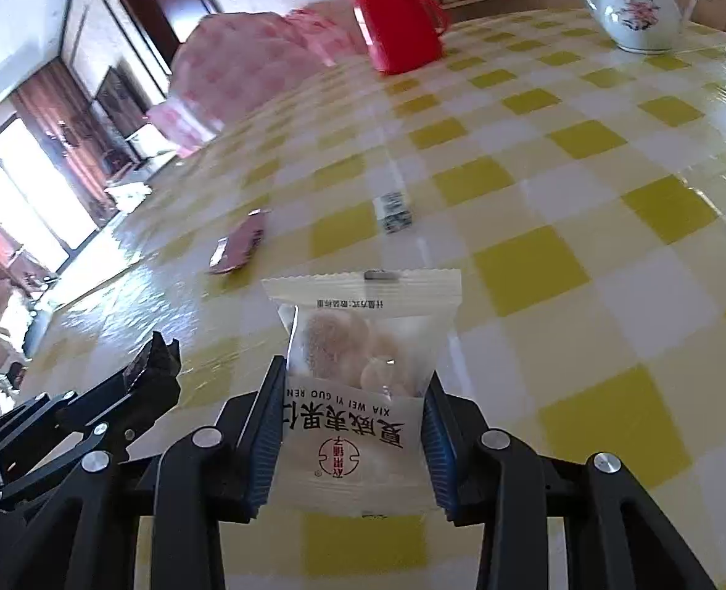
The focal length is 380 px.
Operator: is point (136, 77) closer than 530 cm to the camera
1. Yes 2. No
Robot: 1
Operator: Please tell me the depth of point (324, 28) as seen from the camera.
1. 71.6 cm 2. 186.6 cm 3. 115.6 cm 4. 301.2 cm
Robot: 3
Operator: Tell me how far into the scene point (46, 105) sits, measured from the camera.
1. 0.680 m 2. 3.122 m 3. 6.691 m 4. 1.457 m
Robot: 2
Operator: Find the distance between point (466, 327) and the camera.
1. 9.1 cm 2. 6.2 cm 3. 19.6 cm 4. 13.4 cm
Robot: 3
